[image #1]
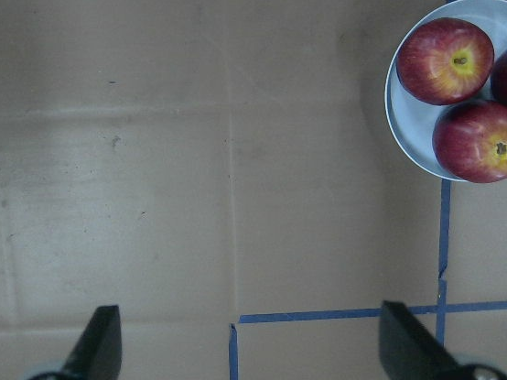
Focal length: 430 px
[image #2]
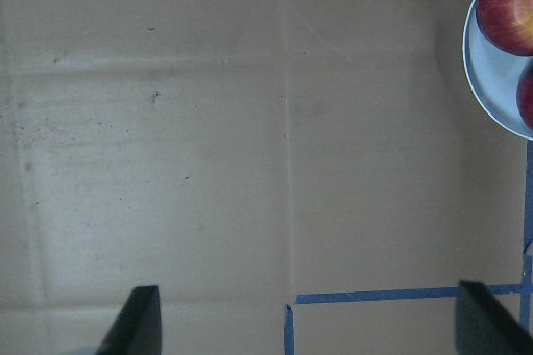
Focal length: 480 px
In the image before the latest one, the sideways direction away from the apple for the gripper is left.
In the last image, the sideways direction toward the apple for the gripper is right.
